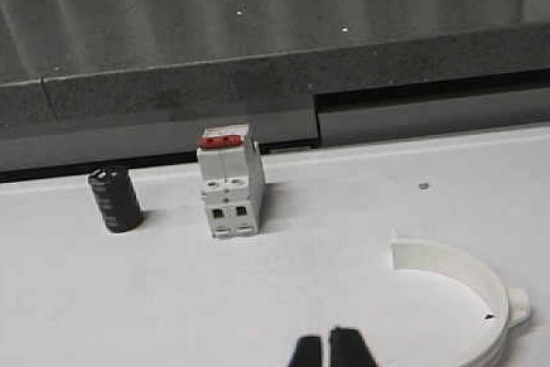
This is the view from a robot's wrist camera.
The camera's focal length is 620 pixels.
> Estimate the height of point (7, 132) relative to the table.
5.3cm
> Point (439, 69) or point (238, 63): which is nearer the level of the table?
point (439, 69)
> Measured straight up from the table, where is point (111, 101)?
7.6cm
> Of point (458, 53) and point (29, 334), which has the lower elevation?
point (29, 334)
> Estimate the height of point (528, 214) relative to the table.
0.0cm
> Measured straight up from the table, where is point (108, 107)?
7.1cm
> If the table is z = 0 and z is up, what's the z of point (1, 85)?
10.0cm
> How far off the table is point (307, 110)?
4.3cm
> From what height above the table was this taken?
25.3cm
